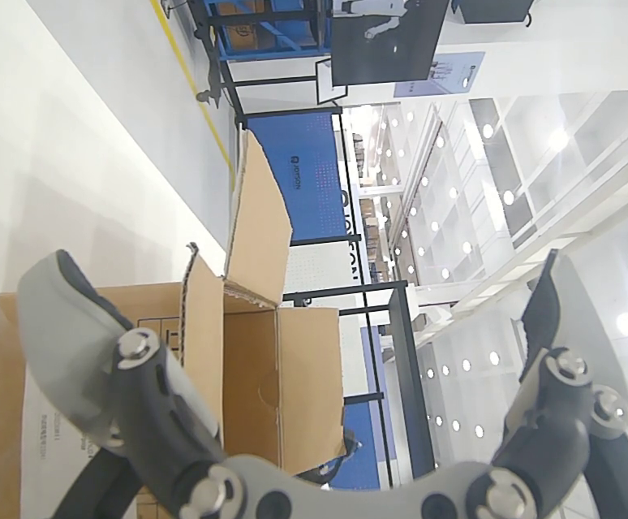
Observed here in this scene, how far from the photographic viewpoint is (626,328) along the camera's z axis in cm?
421.9

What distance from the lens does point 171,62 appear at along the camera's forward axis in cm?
236.7

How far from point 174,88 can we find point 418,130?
395.1cm

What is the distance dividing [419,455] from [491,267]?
503.4cm

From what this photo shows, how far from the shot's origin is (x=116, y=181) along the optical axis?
449 mm

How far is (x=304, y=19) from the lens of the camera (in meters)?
2.609

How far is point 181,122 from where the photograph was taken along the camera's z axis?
250.0cm

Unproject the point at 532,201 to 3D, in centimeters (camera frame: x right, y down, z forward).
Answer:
(296.8, -78.7, 494.2)

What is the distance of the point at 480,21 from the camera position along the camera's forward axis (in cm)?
291.7

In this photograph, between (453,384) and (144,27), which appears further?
(453,384)

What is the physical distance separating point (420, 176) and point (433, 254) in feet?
4.304

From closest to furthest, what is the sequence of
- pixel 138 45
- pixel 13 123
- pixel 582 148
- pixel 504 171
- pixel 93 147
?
pixel 13 123 < pixel 93 147 < pixel 138 45 < pixel 582 148 < pixel 504 171

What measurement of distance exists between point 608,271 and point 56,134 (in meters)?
5.693

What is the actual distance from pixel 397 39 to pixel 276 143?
5.034 ft

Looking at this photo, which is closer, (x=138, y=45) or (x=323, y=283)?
(x=138, y=45)

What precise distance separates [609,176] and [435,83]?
231.7 centimetres

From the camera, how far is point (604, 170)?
3.945 meters

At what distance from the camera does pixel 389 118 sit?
17.966 feet

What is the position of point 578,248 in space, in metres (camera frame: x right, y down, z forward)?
(3.637, -0.144, 4.951)

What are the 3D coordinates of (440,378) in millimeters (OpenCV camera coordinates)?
(2135, 2016, 6455)

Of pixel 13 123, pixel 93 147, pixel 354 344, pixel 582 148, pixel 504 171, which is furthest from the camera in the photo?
pixel 504 171

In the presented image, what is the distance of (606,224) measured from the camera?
4.539m
